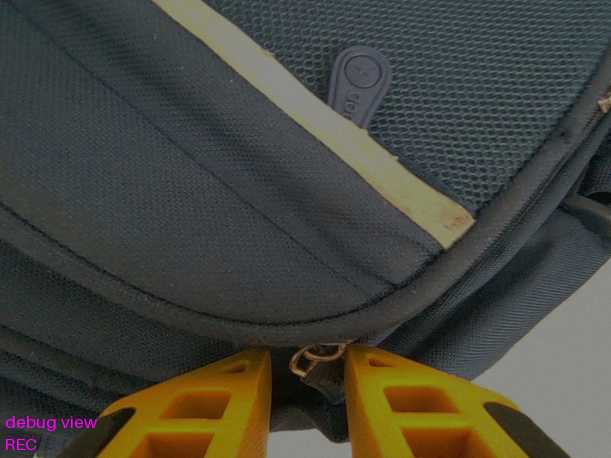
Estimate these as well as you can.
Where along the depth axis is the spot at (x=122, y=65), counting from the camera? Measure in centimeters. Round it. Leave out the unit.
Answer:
7
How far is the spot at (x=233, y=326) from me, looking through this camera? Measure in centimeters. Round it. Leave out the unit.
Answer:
7
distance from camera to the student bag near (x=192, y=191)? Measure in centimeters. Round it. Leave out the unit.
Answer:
7
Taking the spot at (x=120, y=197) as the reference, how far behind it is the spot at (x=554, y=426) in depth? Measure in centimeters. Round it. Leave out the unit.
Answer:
13
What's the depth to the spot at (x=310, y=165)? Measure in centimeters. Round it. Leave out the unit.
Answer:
7
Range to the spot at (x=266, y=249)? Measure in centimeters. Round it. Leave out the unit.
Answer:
7
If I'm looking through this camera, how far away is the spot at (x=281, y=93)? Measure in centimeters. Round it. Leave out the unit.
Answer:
7
